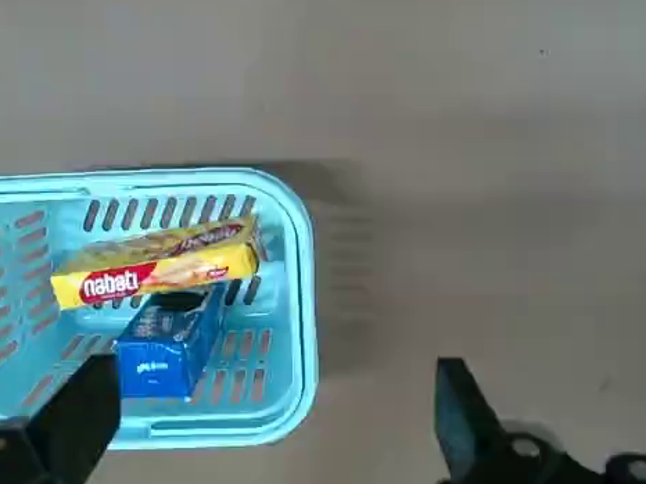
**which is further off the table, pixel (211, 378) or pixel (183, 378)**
pixel (183, 378)

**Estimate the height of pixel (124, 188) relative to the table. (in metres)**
about 0.17 m

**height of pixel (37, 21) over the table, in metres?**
about 0.00 m

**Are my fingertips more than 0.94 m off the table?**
no

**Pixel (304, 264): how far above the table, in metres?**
about 0.18 m

